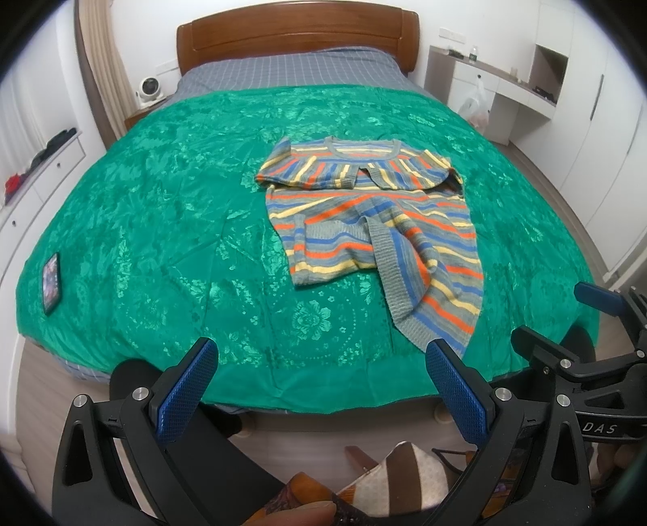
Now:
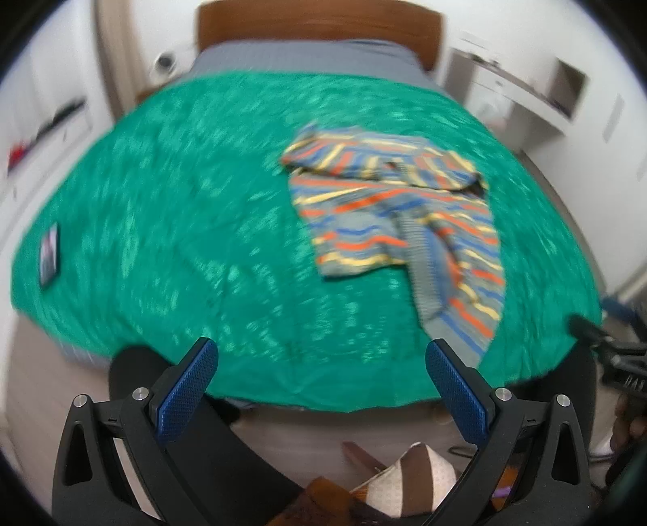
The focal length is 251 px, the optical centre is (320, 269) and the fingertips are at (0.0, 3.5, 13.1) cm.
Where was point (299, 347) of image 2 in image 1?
[277, 353]
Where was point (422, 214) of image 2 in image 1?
[390, 216]
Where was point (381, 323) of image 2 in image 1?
[354, 326]
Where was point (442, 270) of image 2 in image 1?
[410, 269]
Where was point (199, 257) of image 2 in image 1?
[184, 276]
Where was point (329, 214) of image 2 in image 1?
[299, 226]
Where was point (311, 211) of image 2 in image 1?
[284, 224]
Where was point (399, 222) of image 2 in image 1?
[368, 227]
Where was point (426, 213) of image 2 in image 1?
[395, 215]
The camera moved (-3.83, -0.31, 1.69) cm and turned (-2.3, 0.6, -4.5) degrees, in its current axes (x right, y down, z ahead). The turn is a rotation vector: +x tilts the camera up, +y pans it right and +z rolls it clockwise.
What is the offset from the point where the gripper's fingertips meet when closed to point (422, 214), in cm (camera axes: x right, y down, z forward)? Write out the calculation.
In image 1: (390, 216)
Lens distortion: too large to triangulate
Estimated depth: about 31.6 cm
Right of the camera: about 13.8 cm
Down from the camera: about -7.5 cm
From the fingertips = (right, down, depth) - fingertips = (13.8, -7.5, 31.6) - (0.0, 3.5, 13.1) = (13.8, -11.0, 18.5) cm
If I closed now, would that point be between the fingertips? no
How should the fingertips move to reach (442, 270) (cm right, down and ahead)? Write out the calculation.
In image 1: (410, 269)
Lens distortion: too large to triangulate
Estimated depth: about 26.8 cm
Right of the camera: about 14.1 cm
Down from the camera: about 0.1 cm
From the fingertips = (right, down, depth) - fingertips = (14.1, 0.1, 26.8) - (0.0, 3.5, 13.1) = (14.1, -3.4, 13.7) cm
If I closed now, would that point be between the fingertips? no
